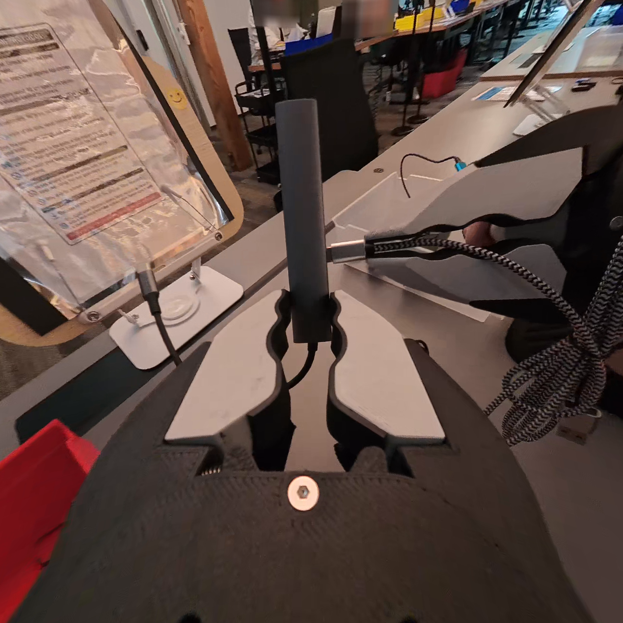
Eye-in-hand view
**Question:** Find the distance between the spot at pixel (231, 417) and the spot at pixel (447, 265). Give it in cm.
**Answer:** 11.6

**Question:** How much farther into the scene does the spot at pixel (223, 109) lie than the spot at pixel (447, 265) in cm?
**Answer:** 236.7

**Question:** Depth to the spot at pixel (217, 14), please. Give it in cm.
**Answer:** 362.5

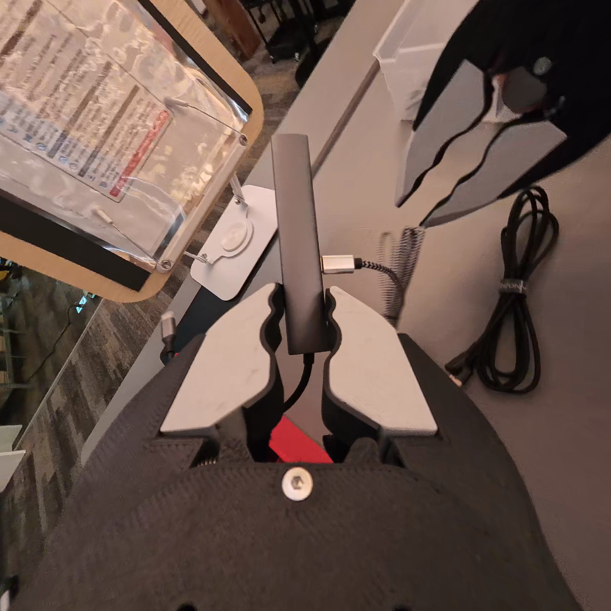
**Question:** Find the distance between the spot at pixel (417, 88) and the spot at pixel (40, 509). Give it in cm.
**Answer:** 312.2

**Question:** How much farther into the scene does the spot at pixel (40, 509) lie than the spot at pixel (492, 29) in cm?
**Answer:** 173.4

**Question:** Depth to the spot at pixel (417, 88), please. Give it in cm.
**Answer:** 33.2

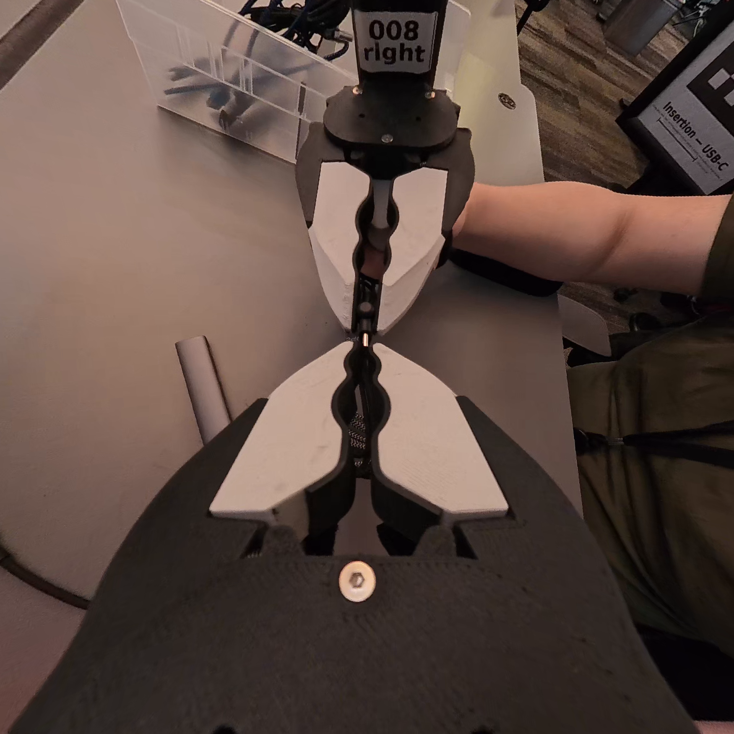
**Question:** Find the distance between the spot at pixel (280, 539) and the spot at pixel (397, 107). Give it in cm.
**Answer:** 20.9

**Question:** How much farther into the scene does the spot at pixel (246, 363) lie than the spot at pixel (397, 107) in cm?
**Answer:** 7.6

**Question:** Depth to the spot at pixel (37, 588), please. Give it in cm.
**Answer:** 16.8

